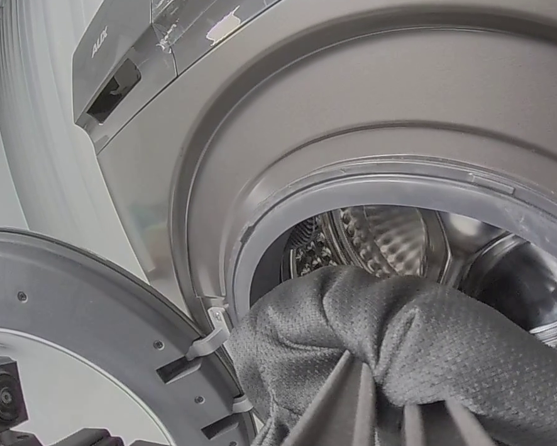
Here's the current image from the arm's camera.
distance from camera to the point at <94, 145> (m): 0.341
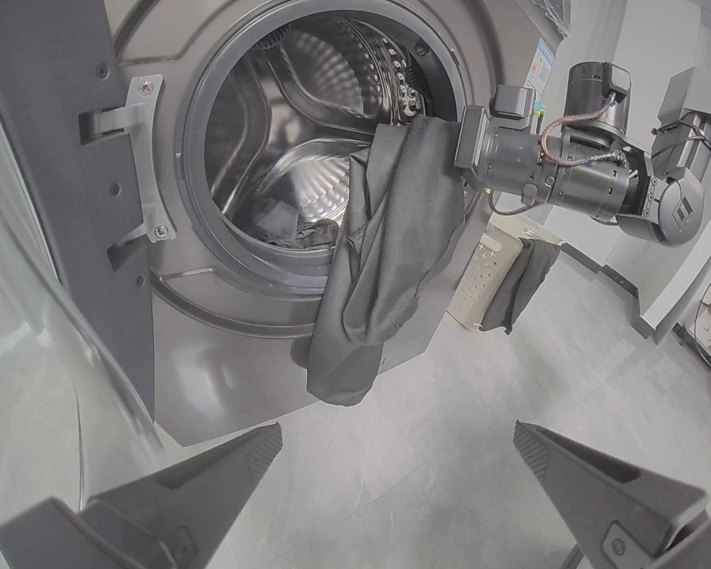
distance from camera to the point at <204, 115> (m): 0.153
